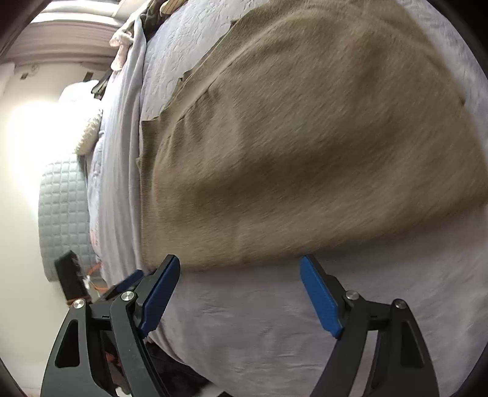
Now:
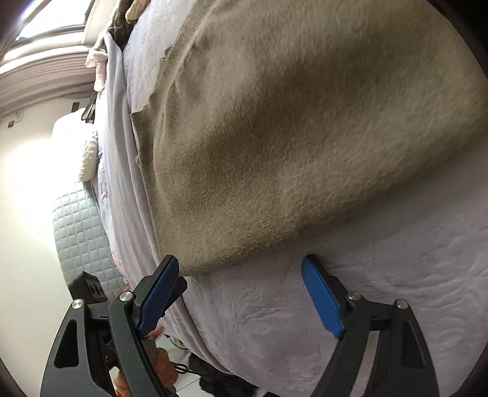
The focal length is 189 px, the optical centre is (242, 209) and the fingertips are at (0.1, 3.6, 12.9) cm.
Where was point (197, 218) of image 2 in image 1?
[179, 230]
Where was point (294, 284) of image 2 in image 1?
[237, 294]
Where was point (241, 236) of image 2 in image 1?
[207, 255]
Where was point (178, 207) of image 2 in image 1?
[166, 217]
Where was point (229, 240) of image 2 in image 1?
[199, 255]
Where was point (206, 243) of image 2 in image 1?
[182, 252]
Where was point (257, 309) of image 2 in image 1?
[210, 307]
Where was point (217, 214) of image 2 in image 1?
[194, 233]
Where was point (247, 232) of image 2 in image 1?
[211, 253]
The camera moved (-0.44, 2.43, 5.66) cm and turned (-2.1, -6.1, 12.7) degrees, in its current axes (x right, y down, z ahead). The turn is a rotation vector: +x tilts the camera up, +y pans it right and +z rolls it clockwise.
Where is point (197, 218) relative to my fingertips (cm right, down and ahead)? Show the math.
Same point in image 1: (179, 230)
Lens distortion: too large to triangulate
Estimated depth ≈ 17.3 cm
Right of the camera ≈ -4.3 cm
Down from the camera ≈ 0.8 cm
From the fingertips = (right, down, depth) - fingertips = (-4.3, 0.8, 17.3) - (0.1, 3.6, 12.9) = (-4.4, -2.8, 4.4) cm
Between the fingers? no
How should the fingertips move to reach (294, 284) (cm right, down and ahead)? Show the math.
Same point in image 1: (237, 294)
Lens distortion: too large to triangulate
Estimated depth ≈ 11.6 cm
Right of the camera ≈ 3.5 cm
Down from the camera ≈ 5.0 cm
From the fingertips = (right, down, depth) - fingertips = (3.5, 5.0, 11.6) - (0.1, 3.6, 12.9) = (3.4, 1.4, -1.3) cm
Between the fingers? maybe
